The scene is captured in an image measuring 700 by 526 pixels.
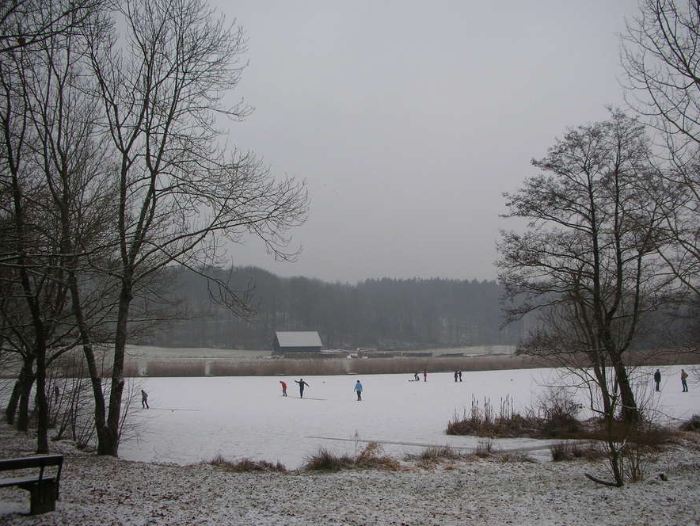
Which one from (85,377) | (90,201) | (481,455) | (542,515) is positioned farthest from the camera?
(85,377)

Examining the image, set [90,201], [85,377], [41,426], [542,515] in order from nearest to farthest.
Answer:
[542,515], [90,201], [41,426], [85,377]

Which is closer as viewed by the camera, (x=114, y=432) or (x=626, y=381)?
(x=626, y=381)

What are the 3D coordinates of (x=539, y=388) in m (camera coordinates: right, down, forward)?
(13.66, 9.04, 38.99)

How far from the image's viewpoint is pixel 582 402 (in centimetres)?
2846

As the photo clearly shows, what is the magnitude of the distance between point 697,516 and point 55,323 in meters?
12.4

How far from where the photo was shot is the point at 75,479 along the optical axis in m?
9.19

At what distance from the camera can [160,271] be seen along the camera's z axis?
1405cm

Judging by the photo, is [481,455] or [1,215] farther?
[481,455]

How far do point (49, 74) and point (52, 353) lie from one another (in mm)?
11516

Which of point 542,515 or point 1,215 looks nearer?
point 542,515

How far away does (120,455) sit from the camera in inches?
608

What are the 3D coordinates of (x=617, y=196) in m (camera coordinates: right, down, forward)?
(8.01, -1.98, 16.25)

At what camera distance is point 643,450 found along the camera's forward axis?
38.3 feet

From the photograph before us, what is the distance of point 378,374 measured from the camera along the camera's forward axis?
6332cm

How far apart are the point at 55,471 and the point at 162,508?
3529 millimetres

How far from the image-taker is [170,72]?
43.9ft

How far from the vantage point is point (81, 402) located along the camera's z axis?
17.5m

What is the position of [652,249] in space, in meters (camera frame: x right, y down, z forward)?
(4.60, -0.21, 8.26)

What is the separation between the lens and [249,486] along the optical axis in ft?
30.6

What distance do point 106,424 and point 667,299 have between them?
47.6 ft

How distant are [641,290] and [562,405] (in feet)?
24.7

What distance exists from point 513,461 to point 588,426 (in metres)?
7.94
